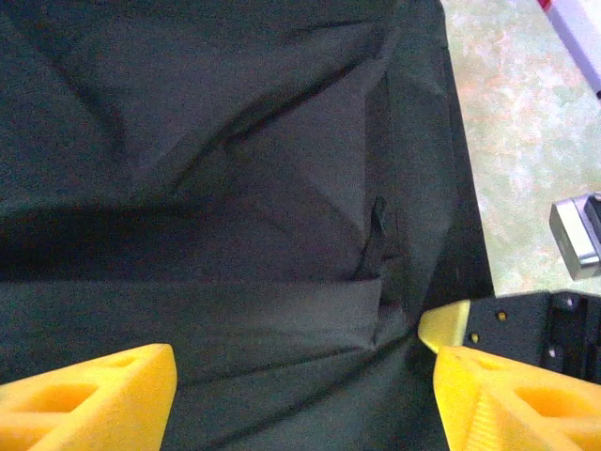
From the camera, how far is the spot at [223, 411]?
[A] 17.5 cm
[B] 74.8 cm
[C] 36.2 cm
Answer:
A
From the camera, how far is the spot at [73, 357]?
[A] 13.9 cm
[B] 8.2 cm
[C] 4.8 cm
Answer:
A
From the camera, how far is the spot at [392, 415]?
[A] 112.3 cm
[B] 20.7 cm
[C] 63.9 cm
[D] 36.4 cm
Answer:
B
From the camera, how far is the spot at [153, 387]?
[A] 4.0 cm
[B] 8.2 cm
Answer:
B
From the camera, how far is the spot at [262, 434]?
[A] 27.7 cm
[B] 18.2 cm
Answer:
B
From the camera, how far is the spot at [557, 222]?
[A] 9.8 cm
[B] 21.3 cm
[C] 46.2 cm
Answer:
B
